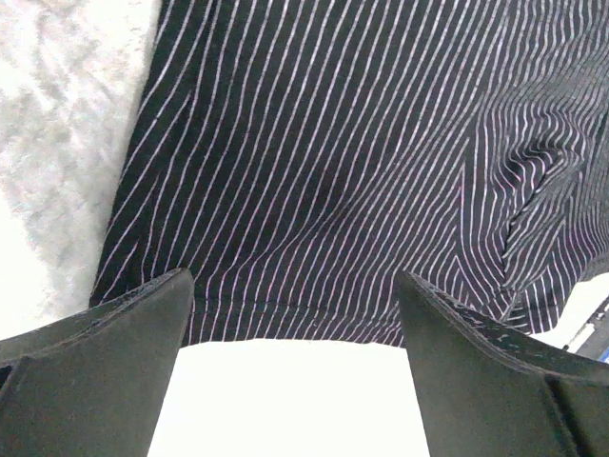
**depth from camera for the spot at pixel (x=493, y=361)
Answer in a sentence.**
From the viewpoint of this photo, the spot at pixel (x=493, y=361) is 2.8 in away.

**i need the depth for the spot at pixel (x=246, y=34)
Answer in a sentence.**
The spot at pixel (x=246, y=34) sits 5.0 in from the camera.

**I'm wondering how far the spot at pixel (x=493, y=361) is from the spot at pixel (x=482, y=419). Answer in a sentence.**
The direct distance between the spot at pixel (x=482, y=419) and the spot at pixel (x=493, y=361) works out to 0.5 in.

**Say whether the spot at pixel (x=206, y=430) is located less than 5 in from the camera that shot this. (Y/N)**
N

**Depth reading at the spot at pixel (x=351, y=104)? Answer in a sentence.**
Looking through the camera, the spot at pixel (x=351, y=104) is about 6.0 in away.

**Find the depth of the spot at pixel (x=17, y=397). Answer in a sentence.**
From the lens, the spot at pixel (x=17, y=397) is about 2.5 in away.

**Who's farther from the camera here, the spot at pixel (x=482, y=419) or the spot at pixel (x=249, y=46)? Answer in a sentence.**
In this photo, of the spot at pixel (x=482, y=419) and the spot at pixel (x=249, y=46), the more distant one is the spot at pixel (x=249, y=46).

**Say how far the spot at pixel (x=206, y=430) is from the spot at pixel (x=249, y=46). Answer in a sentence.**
distance from the spot at pixel (x=206, y=430) to the spot at pixel (x=249, y=46) is roughly 6.5 in

